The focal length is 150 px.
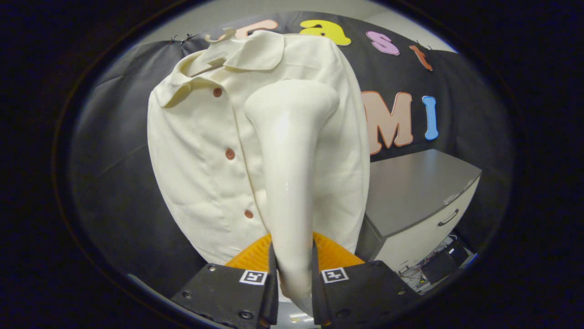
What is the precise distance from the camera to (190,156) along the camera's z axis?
7.35 inches

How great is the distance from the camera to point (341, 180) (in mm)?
195

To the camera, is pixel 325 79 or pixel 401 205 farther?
pixel 401 205

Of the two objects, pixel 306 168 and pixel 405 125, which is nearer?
pixel 306 168

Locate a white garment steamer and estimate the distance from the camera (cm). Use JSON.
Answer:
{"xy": [289, 173], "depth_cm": 10.0}

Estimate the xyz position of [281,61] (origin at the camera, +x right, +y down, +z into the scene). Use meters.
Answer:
(-0.019, -0.167, 0.149)

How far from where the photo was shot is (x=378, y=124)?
542 mm

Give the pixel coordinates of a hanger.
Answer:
(214, 55)

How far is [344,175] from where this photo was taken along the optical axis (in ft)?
0.635

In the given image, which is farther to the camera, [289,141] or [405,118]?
[405,118]

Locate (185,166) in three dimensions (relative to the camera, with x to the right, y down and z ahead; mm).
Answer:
(-175, -7, 191)

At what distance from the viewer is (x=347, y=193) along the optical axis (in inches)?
7.87

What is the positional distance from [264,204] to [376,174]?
351mm

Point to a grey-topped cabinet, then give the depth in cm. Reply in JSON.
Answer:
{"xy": [419, 192], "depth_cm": 27.1}

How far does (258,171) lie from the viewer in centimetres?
19.4

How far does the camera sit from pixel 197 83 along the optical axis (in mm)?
140

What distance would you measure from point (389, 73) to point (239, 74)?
69.0cm

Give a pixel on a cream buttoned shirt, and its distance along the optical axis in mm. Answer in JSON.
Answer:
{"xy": [201, 151], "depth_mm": 184}

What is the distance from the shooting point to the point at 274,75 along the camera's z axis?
15.5 cm

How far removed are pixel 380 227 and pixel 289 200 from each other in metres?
0.209

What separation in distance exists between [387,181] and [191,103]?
0.473 metres
